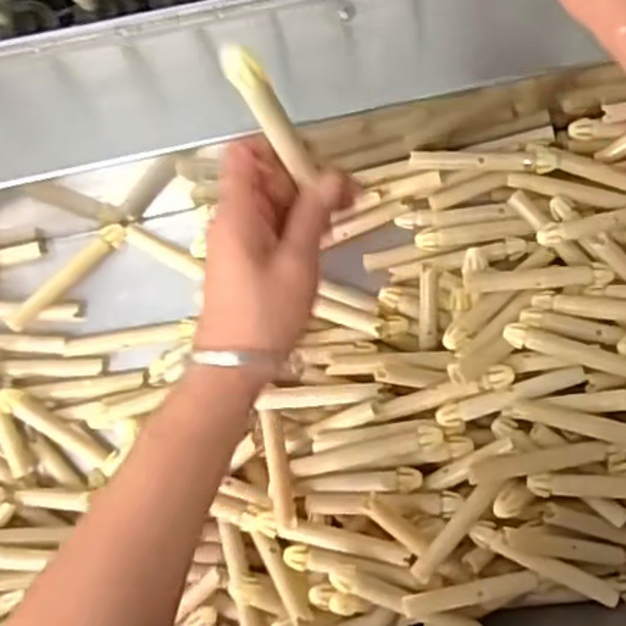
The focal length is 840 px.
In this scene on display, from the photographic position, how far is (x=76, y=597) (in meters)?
0.40

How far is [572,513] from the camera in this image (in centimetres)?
58.3

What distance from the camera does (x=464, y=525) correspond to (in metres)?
0.58

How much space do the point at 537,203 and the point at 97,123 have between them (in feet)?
1.17

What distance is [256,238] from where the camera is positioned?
43.7 cm

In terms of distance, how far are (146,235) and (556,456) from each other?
37.6cm

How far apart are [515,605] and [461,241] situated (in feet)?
0.89

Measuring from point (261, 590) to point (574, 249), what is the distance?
33.8cm

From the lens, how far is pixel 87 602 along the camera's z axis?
1.324 ft

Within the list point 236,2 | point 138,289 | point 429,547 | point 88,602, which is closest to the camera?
point 88,602

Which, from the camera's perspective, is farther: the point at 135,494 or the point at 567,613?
the point at 567,613

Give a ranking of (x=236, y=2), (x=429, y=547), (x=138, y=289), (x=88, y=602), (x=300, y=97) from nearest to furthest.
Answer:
1. (x=88, y=602)
2. (x=236, y=2)
3. (x=429, y=547)
4. (x=300, y=97)
5. (x=138, y=289)

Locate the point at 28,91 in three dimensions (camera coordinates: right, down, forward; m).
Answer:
(-0.205, -0.163, 0.640)

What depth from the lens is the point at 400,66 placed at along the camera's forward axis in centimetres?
63.8

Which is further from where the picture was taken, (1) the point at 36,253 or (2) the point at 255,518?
(1) the point at 36,253

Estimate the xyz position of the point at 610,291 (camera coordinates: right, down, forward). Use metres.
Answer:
(0.217, -0.016, 0.591)

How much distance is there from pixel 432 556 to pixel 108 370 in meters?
0.30

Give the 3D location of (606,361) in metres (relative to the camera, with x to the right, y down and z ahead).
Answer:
(0.210, 0.035, 0.584)

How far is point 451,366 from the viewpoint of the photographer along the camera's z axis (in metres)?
0.61

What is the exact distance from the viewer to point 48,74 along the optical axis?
62.5 cm

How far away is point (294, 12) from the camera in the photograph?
2.029 feet

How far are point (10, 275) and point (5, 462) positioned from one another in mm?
145

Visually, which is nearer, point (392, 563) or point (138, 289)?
point (392, 563)
